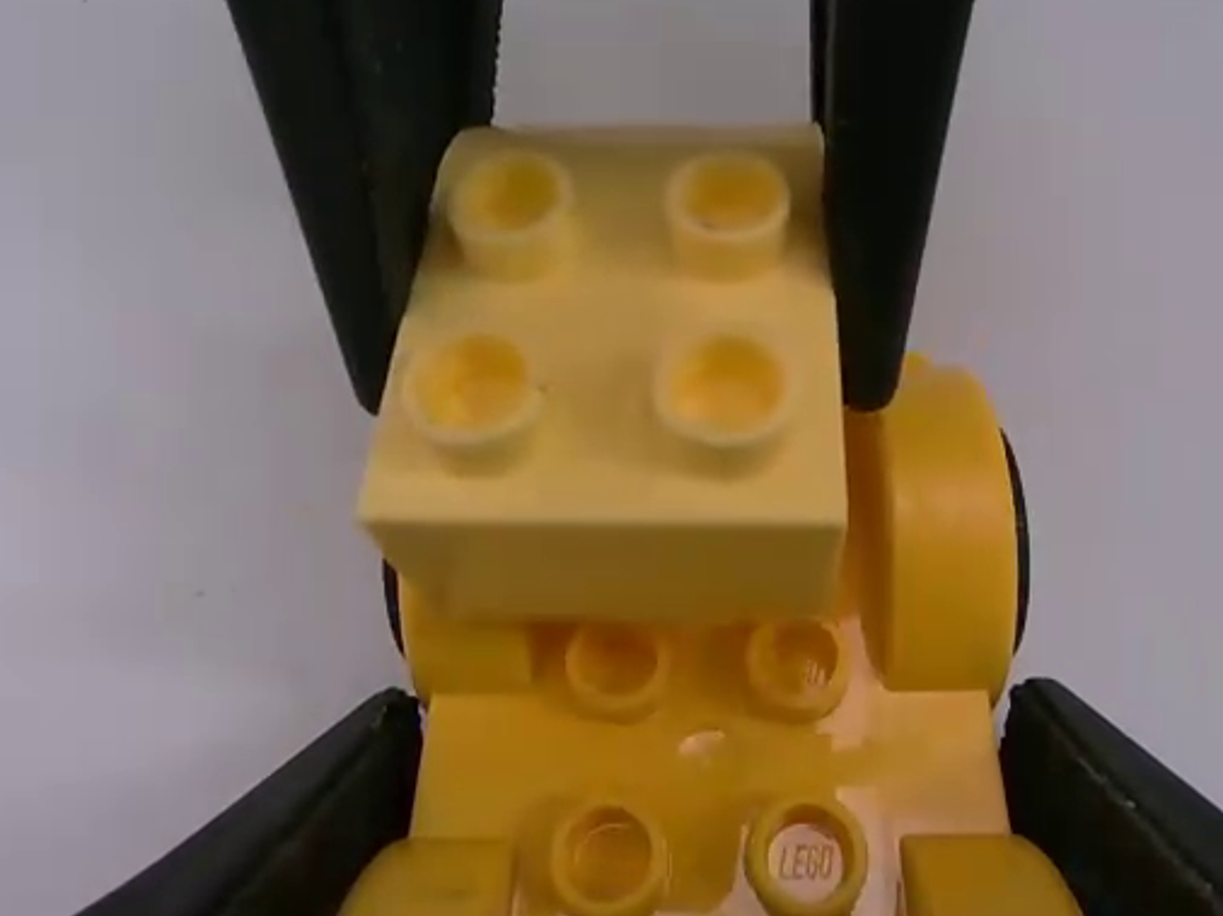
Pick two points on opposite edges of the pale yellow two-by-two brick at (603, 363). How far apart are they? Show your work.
Real size ≈ 3.9 cm
Edge pixels: (603, 129), (603, 619)
Apparent size = 619 − 129 = 490 px
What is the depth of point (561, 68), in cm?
16.6
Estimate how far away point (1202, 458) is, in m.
0.123
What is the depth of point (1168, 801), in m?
0.067
